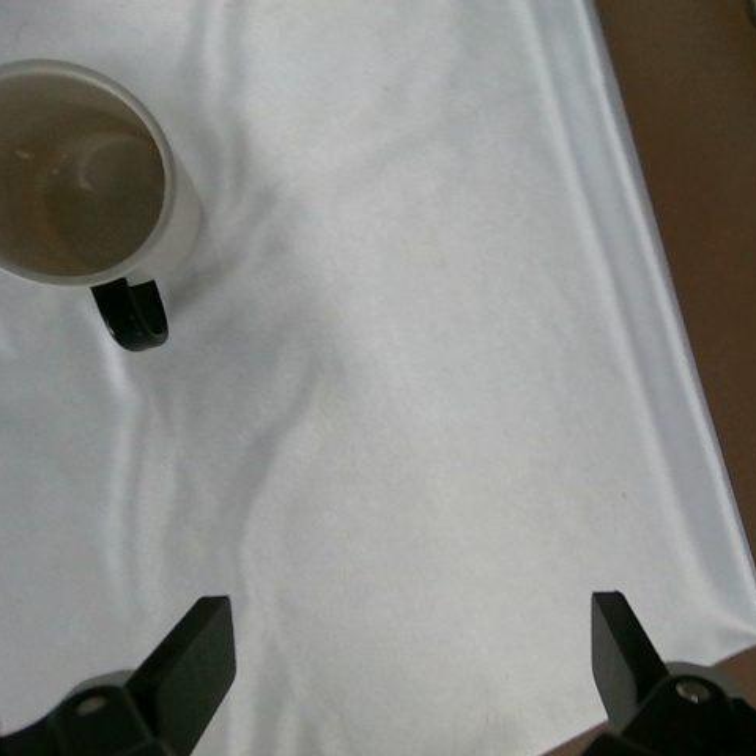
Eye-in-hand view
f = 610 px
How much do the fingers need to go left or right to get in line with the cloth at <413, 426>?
Looks like 13 mm to the left.
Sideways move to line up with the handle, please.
Just about 148 mm to the left.
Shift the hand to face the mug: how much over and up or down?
197 mm to the left and 142 mm up should do it.
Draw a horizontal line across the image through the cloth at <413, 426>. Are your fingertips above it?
No.
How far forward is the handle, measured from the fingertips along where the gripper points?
Close to 150 mm.
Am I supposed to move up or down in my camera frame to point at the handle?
Up, in the image.
